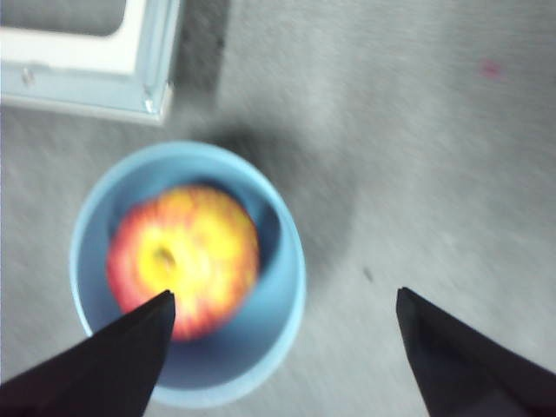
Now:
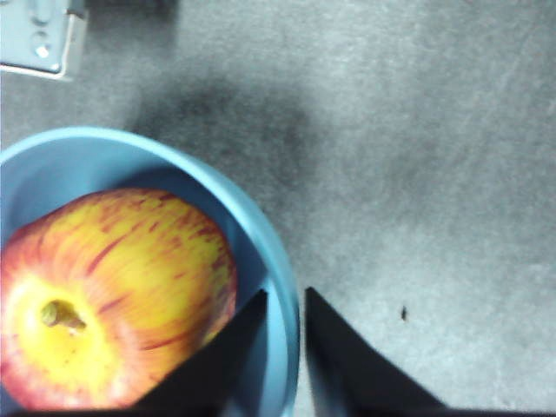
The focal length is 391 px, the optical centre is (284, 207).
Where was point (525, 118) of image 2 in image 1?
[429, 146]
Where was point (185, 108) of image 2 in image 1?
[221, 143]
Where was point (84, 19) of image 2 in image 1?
[171, 87]
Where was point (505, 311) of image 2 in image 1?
[430, 266]
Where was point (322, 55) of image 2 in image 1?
[307, 110]
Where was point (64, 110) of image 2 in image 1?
[133, 147]
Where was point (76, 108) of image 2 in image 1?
[142, 145]
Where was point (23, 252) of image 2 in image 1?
[143, 213]
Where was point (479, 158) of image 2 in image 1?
[405, 170]
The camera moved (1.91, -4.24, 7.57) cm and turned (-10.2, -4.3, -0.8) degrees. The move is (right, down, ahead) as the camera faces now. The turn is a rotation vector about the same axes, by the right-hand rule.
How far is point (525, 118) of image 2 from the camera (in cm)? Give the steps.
In image 1: (429, 146)
Lens distortion: small
With the camera's turn undone = (429, 146) rotated by (10.2, 4.3, 0.8) degrees = (473, 71)
Disparity in x = 473 − 525 = -52 px
Pixels from centre = 473 − 284 = 189 px
Depth = (focal length × move right − pixels from centre × move ahead) / disparity = (391 × 1.91 − 189 × 7.57) / (-52) = (746.81 − 1430.73) / (-52) = -683.92 / (-52) = 13.2 cm
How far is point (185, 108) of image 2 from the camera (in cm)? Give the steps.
In image 1: (221, 143)
Lens distortion: small
With the camera's turn undone = (221, 143) rotated by (10.2, 4.3, 0.8) degrees = (250, 69)
Disparity in x = 250 − 185 = 65 px
Pixels from centre = 250 − 284 = -34 px
Depth = (focal length × move right − pixels from centre × move ahead) / disparity = (391 × 1.91 − (-34) × 7.57) / 65 = (746.81 − (-257.38)) / 65 = 1004.19 / 65 = 15.4 cm
